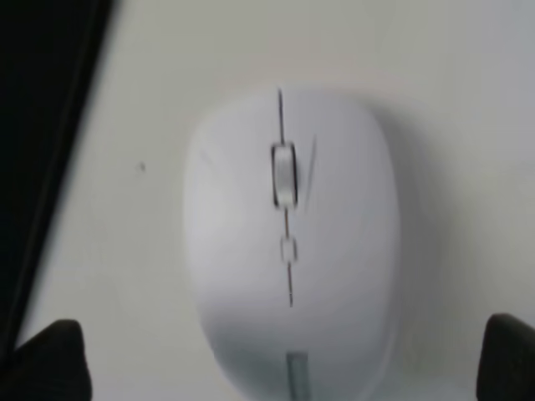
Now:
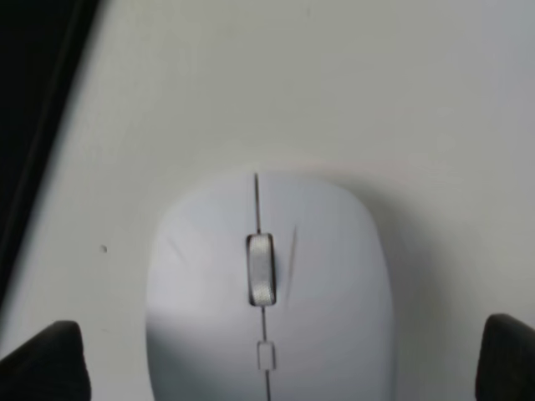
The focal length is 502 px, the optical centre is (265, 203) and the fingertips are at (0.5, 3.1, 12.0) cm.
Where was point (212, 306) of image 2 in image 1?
[239, 207]
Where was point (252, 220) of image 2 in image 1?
[277, 131]
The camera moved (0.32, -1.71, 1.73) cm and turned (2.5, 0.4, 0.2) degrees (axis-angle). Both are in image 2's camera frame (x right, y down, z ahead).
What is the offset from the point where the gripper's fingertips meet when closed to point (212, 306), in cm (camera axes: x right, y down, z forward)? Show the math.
Match in image 1: (239, 207)
Lens distortion: small
Corrected for the turn = (239, 207) rotated by (-2.5, -0.4, -0.2) degrees = (236, 229)
Shift in y = 229 - 306 = -77 px
Pixels from centre = 229 - 203 = 26 px
Depth = (focal length * move down - pixels from centre * move ahead) / shift = (502 * (-1.71) - 26 * 1.73) / (-77) = (-858.42 - 44.98) / (-77) = -903.4 / (-77) = 11.7 cm
Right of the camera = (x - centre x) * depth / focal length = (212 - 265) * 11.7 / 502 = -1.2 cm
Down from the camera = (y - centre y) * depth / focal length = (306 - 203) * 11.7 / 502 = 2.4 cm
Offset = (right, down, depth) - fingertips = (-1.2, 2.4, 11.7) - (0.5, 3.1, 12.0) = (-1.7, -0.7, -0.3) cm
Between the fingers? yes
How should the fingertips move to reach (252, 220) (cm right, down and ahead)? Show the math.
Match in image 1: (277, 131)
Lens distortion: small
Corrected for the turn = (277, 131) rotated by (-2.5, -0.4, -0.2) degrees = (273, 153)
Shift in y = 153 - 220 = -67 px
Pixels from centre = 153 - 203 = -50 px
Depth = (focal length * move down - pixels from centre * move ahead) / shift = (502 * (-1.71) - (-50) * 1.73) / (-67) = (-858.42 - (-86.5)) / (-67) = -771.92 / (-67) = 11.5 cm
Right of the camera = (x - centre x) * depth / focal length = (252 - 265) * 11.5 / 502 = -0.3 cm
Down from the camera = (y - centre y) * depth / focal length = (220 - 203) * 11.5 / 502 = 0.4 cm
Offset = (right, down, depth) - fingertips = (-0.3, 0.4, 11.5) - (0.5, 3.1, 12.0) = (-0.8, -2.7, -0.5) cm
Between the fingers? no
